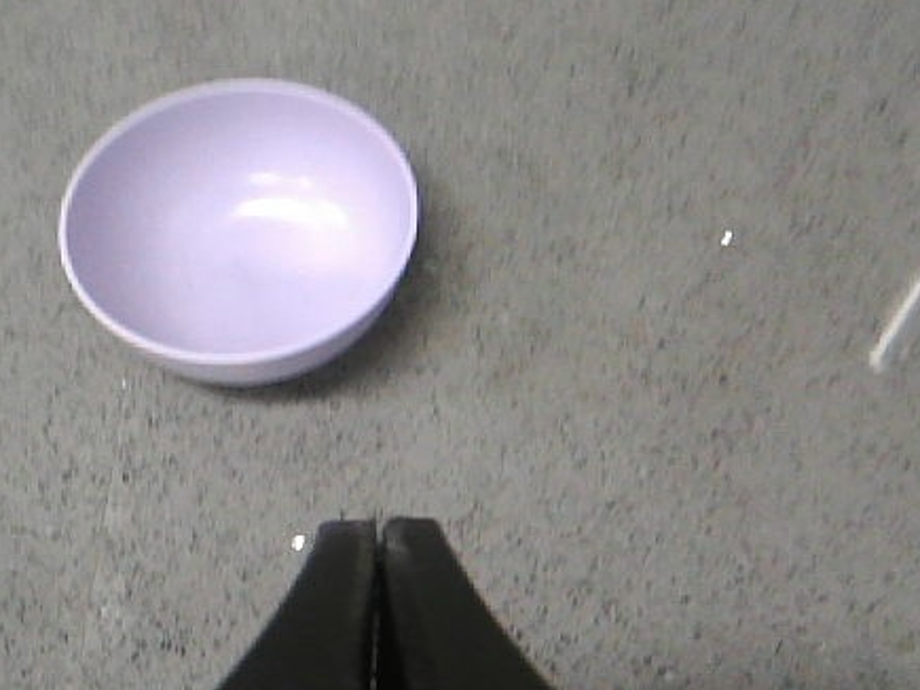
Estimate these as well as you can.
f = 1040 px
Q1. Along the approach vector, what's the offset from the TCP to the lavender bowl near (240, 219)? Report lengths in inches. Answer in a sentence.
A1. Depth-wise, along the approach, the lavender bowl near (240, 219) lies in front of the fingers by 13.0 in.

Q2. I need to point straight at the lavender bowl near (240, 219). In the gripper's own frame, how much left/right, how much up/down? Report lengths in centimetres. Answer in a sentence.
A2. The in-plane displacement from the gripper axis to the lavender bowl near (240, 219) amounts to 5.6 cm left and 4.3 cm down.

